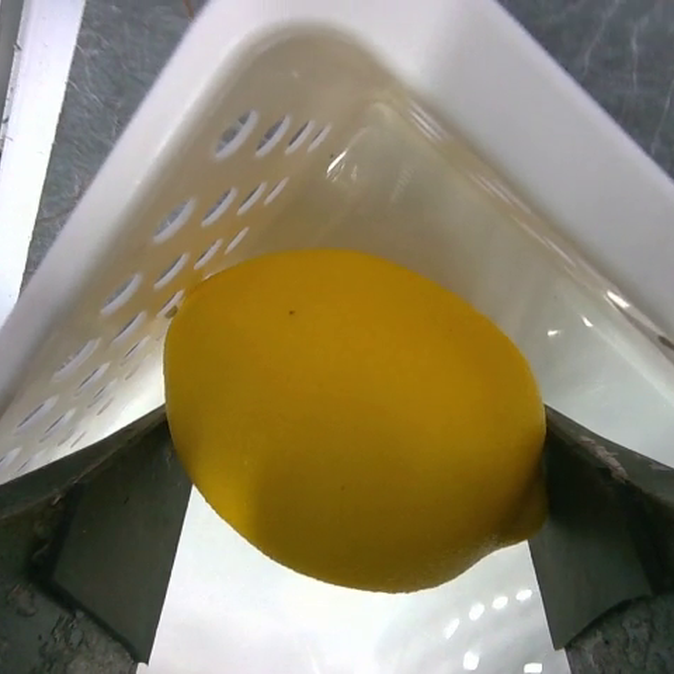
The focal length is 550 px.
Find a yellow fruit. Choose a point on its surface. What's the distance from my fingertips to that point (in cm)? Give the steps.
Where the fingertips would meet: pixel (350, 407), depth: about 14.9 cm
Yellow fruit: pixel (351, 407), depth: about 9.9 cm
Forward = object depth - fingertip depth = 9.9 - 14.9 = -5.0 cm
Right of the fingertips: about 0.1 cm
Down from the fingertips: about -0.6 cm
Total distance = sqrt(forward^2 + right^2 + down^2) = sqrt((-5.0)^2 + 0.1^2 + (-0.6)^2) = 5.0 cm
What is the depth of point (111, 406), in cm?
16.0
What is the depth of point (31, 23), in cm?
15.1
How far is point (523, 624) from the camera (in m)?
0.181
